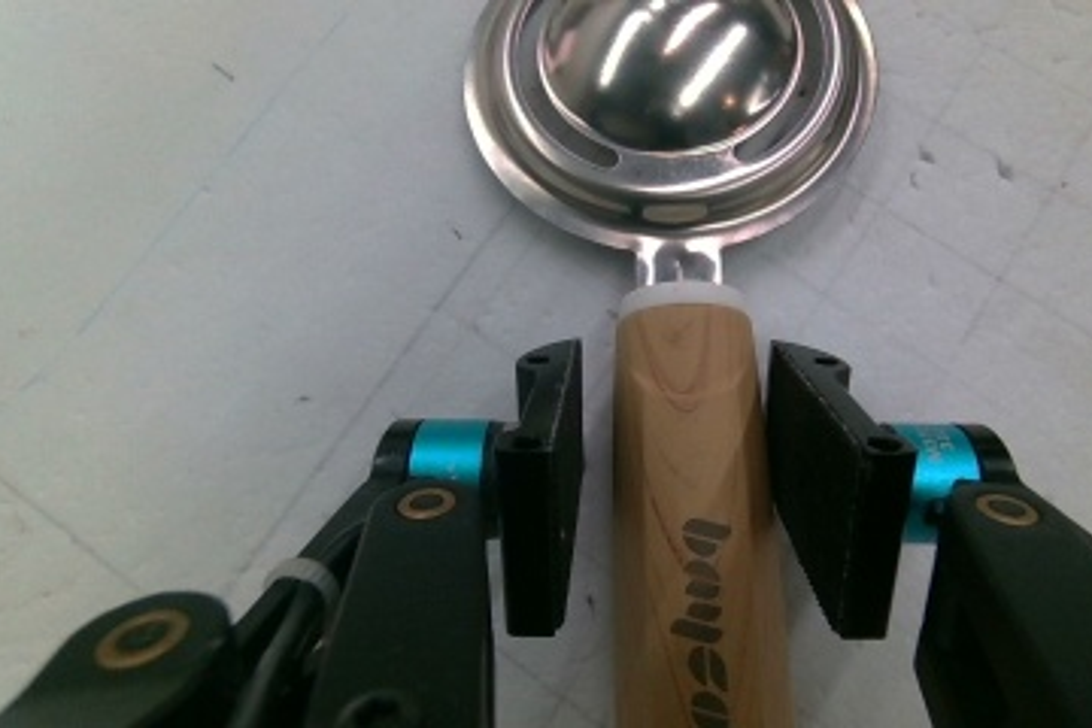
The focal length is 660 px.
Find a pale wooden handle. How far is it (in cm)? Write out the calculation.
Pixel: (696, 502)
Edges: (613, 516), (771, 513)
Size in pixels = sqrt((771 - 613)^2 + (516 - 513)^2) = 158 px
Physical size: about 2.0 cm
Distance from the camera = focal length * physical size / size in pixels = 660 * 2.0 / 158 = 8.4 cm
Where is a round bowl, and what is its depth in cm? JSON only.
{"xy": [668, 104], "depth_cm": 10.3}
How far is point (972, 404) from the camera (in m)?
0.11
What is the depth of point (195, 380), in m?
0.11
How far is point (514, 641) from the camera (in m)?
0.10
